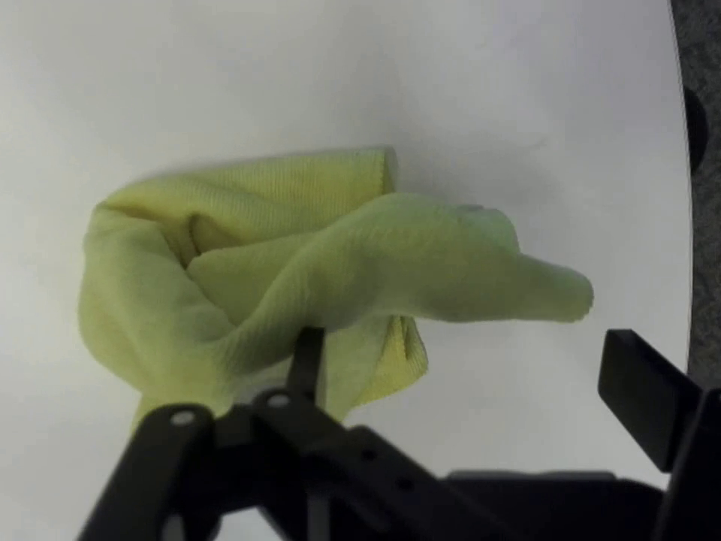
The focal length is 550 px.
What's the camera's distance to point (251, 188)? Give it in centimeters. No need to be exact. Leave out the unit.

24

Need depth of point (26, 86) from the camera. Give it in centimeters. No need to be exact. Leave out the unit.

22

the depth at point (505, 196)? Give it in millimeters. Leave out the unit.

267

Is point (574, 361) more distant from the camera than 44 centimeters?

No

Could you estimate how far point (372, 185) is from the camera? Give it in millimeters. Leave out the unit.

236

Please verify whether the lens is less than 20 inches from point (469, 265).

Yes

